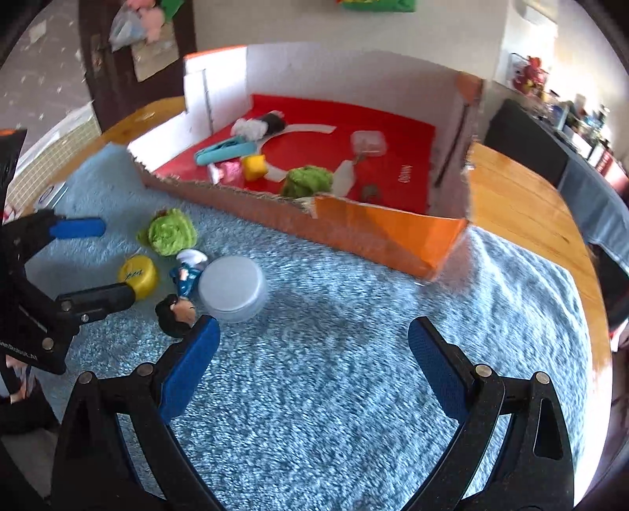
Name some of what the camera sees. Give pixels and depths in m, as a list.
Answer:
- white round lid (232, 283): 0.128 m
- green yarn ball (172, 232): 0.129 m
- yellow cap (138, 275): 0.125 m
- orange cardboard box (377, 233): 0.114 m

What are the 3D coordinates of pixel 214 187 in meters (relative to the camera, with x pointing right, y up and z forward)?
(-0.052, 0.034, 0.119)

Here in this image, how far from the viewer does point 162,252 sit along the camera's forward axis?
12.7 centimetres

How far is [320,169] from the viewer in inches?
6.24

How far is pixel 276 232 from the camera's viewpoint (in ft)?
0.544

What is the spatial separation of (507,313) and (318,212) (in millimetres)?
144

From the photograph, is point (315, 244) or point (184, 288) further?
point (315, 244)

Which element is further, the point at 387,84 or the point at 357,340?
the point at 387,84

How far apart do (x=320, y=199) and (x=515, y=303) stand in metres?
0.157

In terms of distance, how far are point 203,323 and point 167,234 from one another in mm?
67

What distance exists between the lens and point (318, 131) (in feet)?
0.868

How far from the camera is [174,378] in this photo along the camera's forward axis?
0.205 ft

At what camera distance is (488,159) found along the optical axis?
0.276 metres

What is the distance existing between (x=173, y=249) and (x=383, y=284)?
0.420 ft

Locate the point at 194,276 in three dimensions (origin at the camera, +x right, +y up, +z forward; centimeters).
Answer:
(-6.9, -1.4, 12.9)

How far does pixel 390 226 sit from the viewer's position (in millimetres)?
107

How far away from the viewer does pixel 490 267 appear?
5.64 inches

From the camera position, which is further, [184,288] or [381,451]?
[184,288]
